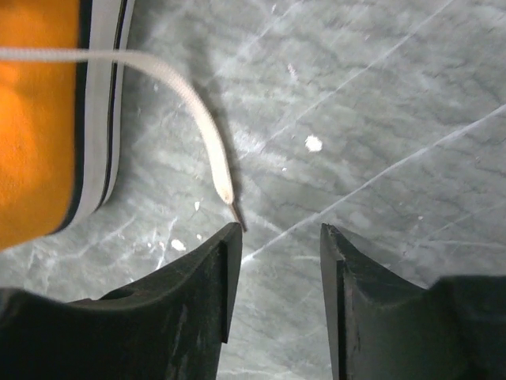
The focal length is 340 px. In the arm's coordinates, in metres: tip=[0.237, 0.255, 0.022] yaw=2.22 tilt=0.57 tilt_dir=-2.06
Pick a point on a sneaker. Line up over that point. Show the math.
Sneaker: at (37, 100)
Spot straight below the gripper: (289, 218)
Offset right in the picture ≈ -0.085 m
Offset up in the picture ≈ 0.055 m
Picture right, in the arm's axes = (cos(yaw), sin(yaw)) = (cos(2.22), sin(2.22)) = (-0.605, 0.797)
Picture up, in the arm's axes = (-sin(yaw), cos(yaw)) = (-0.797, -0.605)
Move = offset right · picture right + offset up · picture up = -0.085 · (-0.605, 0.797) + 0.055 · (-0.797, -0.605) = (0.008, -0.101) m
New position = tip + move = (0.237, 0.255) + (0.008, -0.101) = (0.245, 0.154) m
Distance to move = √(0.008² + (-0.101)²) = 0.101 m
Lined up before the move (within 0.02 m)? 0.101 ≥ 0.02, so no
